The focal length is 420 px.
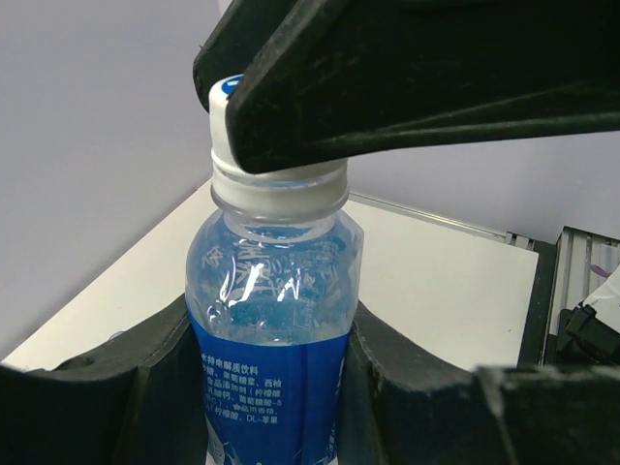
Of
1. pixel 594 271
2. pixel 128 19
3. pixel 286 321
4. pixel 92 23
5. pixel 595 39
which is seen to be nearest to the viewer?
pixel 595 39

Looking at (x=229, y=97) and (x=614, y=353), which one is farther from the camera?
(x=614, y=353)

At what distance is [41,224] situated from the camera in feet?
2.074

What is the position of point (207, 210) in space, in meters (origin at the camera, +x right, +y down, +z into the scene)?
(-0.220, -0.047, 0.894)

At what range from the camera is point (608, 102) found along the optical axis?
7.3cm

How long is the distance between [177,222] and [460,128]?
0.851 m

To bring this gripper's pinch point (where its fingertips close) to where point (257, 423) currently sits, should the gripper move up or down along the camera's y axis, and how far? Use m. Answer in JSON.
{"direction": "down", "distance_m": 0.027}

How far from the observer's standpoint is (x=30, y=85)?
1.828 ft

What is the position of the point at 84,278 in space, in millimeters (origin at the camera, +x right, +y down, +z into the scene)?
(-411, 84, 742)

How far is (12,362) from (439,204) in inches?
32.69

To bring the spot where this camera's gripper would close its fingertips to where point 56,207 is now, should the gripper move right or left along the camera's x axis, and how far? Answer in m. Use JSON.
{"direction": "left", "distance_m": 0.394}

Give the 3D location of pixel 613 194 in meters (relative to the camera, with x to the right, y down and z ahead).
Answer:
(0.516, -0.065, 0.731)

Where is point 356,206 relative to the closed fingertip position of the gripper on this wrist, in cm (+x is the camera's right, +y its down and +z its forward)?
(11.0, -7.2, 73.8)

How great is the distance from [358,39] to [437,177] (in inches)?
33.14

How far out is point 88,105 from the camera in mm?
646

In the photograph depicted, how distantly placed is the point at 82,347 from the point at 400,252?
568 millimetres

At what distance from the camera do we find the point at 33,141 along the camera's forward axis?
58.5 centimetres

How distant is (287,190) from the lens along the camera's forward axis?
0.287 ft

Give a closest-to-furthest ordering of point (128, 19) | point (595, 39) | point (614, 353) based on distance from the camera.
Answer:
point (595, 39), point (614, 353), point (128, 19)

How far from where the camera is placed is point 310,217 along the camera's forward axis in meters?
0.093

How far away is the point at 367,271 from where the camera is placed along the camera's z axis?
2.471 ft

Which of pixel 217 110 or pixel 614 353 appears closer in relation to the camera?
pixel 217 110

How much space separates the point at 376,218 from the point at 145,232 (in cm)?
47.4

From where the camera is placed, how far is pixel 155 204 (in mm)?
851

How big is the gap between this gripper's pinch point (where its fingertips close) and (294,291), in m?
0.056

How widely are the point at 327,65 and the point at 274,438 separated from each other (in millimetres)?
84

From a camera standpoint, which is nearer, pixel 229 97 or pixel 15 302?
pixel 229 97
